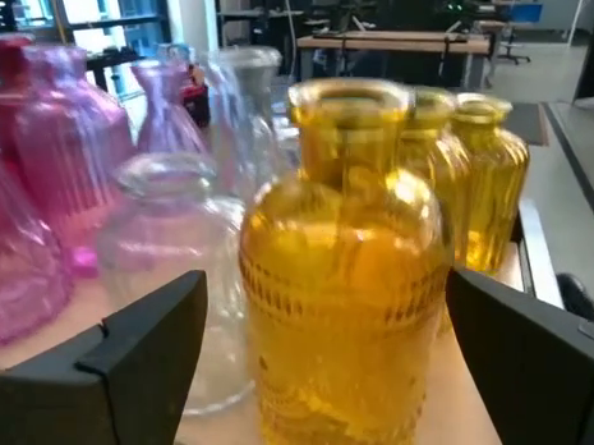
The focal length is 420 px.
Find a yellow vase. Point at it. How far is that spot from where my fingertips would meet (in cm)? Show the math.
Where the fingertips would meet: at (328, 286), depth ~ 10.9 cm
Yellow vase: at (345, 258), depth ~ 10.0 cm
Forward = object depth - fingertip depth = 10.0 - 10.9 = -0.9 cm
Right of the fingertips ~ 0.3 cm
Down from the fingertips ~ -0.8 cm
Distance = sqrt(forward**2 + right**2 + down**2) = sqrt((-0.9)**2 + 0.3**2 + (-0.8)**2) = 1.2 cm
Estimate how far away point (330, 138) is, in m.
0.096
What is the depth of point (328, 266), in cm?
10.1
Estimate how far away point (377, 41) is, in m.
2.675
